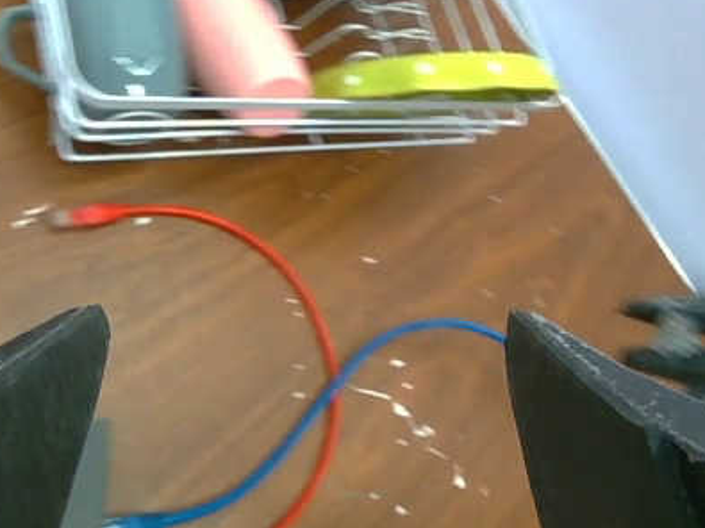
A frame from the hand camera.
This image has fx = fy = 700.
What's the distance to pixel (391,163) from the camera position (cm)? Around 61.1 centimetres.
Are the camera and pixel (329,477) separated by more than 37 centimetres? Yep.
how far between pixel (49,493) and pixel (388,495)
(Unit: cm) Around 40.6 centimetres.
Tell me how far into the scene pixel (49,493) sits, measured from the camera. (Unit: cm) Around 12.2 centimetres.
